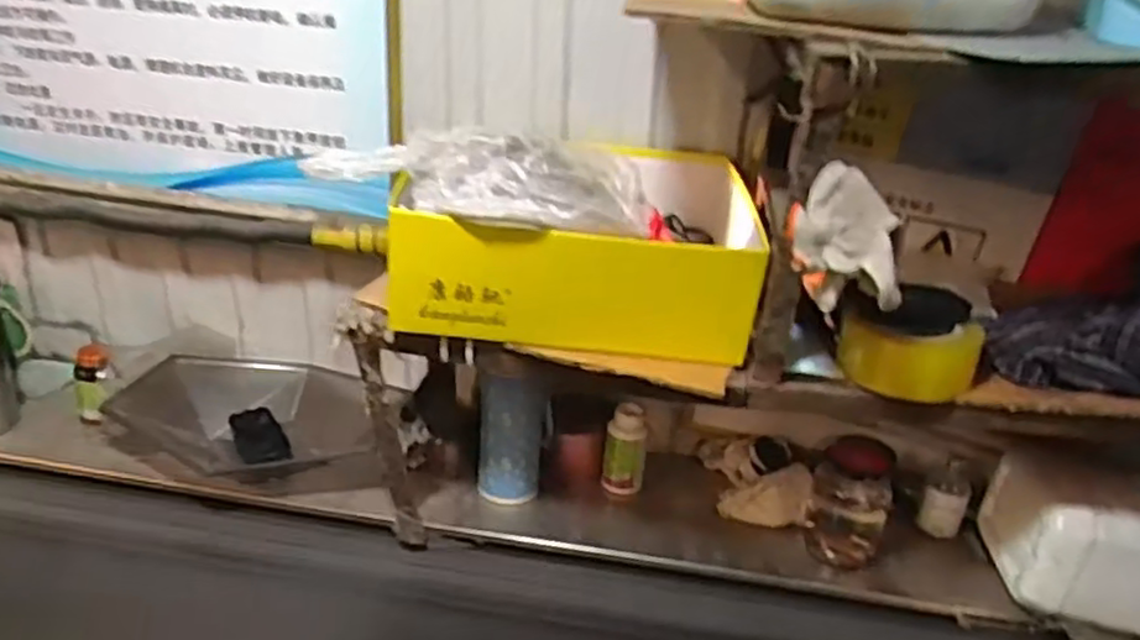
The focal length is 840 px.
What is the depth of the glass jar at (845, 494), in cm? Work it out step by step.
Opposite edges: (862, 436), (839, 569)
True size ≈ 15.1 cm
Size in pixels = sqrt((862 - 839)^2 + (569 - 436)^2) = 135 px
Distance from the camera = focal length * true size / size in pixels = 840 * 15.1 / 135 = 94.0 cm
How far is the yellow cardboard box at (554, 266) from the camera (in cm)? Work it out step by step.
Opposite edges: (388, 225), (768, 264)
True size ≈ 38.8 cm
Size in pixels = sqrt((768 - 388)^2 + (264 - 225)^2) = 382 px
Distance from the camera = focal length * true size / size in pixels = 840 * 38.8 / 382 = 85.3 cm
